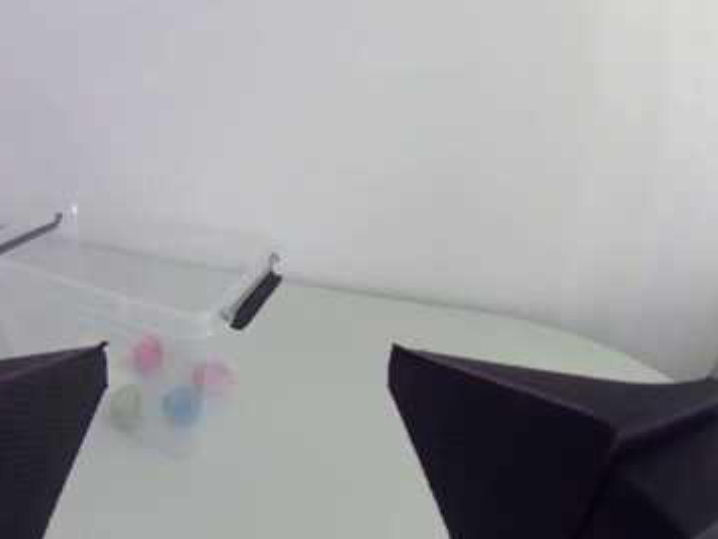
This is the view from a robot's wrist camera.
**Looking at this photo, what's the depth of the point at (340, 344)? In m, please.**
approx. 0.617 m

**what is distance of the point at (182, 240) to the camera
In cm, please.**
approx. 47.8 cm

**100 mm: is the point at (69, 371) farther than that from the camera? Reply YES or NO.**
NO

